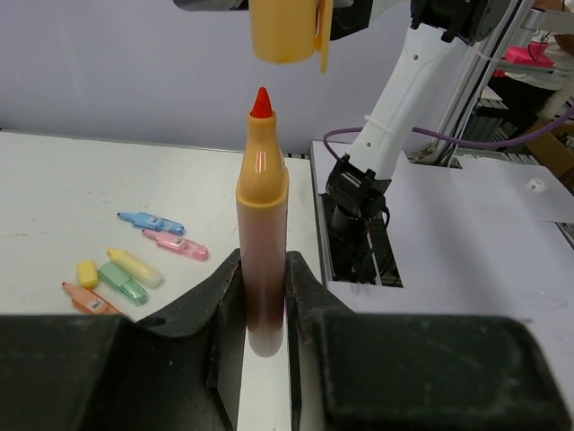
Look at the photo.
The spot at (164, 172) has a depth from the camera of 688 mm.
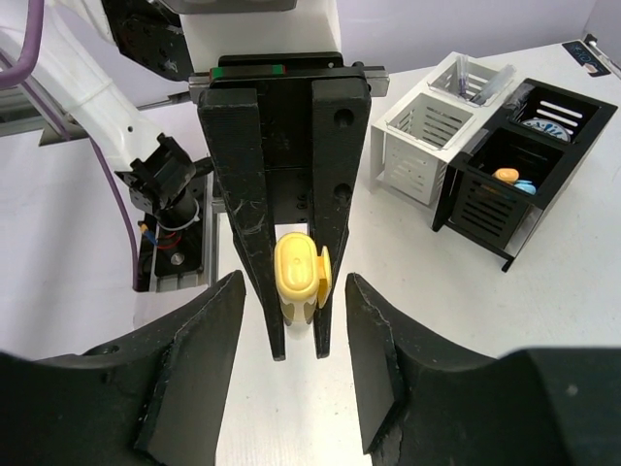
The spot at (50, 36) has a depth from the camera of 362 mm.
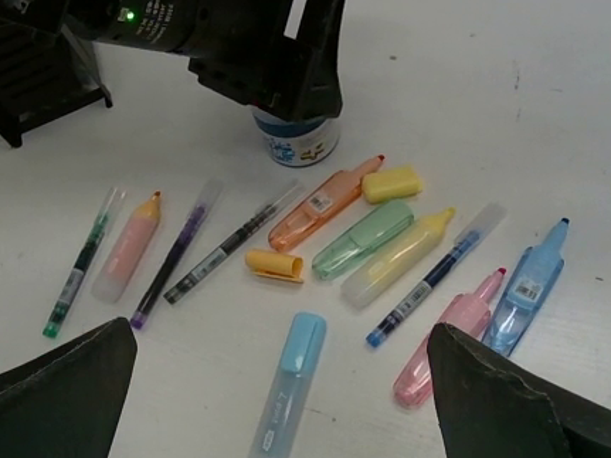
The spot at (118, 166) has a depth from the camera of 517 mm.
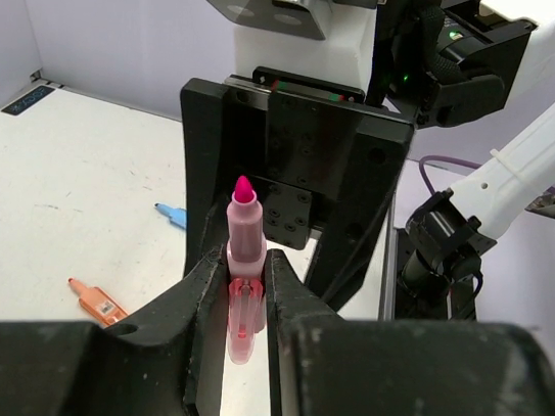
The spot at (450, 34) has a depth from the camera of 245 mm.
